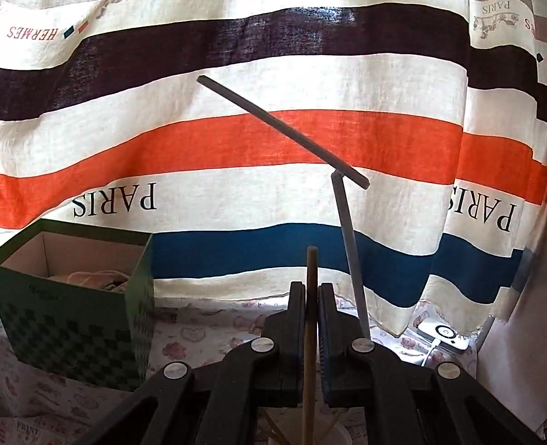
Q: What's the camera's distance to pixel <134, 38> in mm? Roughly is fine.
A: Pixel <134, 38> is at a depth of 194 mm.
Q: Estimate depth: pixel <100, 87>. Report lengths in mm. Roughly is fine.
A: Pixel <100, 87> appears at a camera distance of 204 mm.
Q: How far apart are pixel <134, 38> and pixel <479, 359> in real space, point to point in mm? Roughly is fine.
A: The distance from pixel <134, 38> to pixel <479, 359> is 664 mm.
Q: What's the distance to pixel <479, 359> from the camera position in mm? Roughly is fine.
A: Pixel <479, 359> lies at roughly 353 mm from the camera.
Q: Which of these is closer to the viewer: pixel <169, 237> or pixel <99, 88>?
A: Between pixel <169, 237> and pixel <99, 88>, the lens is nearest to pixel <99, 88>.
